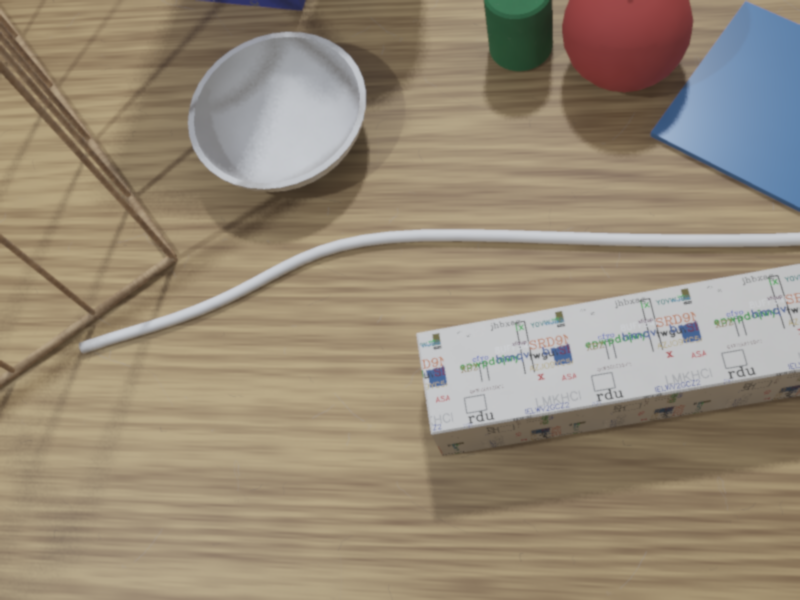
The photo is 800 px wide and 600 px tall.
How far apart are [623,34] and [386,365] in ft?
0.61

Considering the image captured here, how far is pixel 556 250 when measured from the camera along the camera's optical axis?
0.46 meters

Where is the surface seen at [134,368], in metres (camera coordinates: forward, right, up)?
(0.470, -0.130, -0.034)

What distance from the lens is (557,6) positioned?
511mm

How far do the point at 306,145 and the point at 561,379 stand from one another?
192mm

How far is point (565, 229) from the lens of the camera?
0.46 meters

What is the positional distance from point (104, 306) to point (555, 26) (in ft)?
0.90

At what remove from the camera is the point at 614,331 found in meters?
0.40

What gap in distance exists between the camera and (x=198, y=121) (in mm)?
492

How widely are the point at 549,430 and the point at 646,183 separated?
0.444 ft

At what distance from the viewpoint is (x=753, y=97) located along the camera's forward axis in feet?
1.53

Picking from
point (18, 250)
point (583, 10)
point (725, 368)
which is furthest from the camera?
point (583, 10)

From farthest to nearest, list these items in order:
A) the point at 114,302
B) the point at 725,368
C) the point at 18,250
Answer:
the point at 114,302 > the point at 18,250 > the point at 725,368

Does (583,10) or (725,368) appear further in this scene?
(583,10)

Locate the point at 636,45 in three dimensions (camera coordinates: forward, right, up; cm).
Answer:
(43.9, 10.8, 11.6)

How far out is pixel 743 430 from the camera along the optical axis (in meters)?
0.41

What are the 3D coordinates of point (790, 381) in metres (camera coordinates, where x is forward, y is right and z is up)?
(0.391, 0.159, -0.033)

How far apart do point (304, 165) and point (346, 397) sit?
0.13 metres

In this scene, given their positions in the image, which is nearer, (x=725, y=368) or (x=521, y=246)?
(x=725, y=368)

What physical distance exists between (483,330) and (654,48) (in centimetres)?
15.6

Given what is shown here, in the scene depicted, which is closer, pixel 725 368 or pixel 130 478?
pixel 725 368

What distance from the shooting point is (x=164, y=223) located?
19.62 inches

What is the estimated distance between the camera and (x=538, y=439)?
0.42m
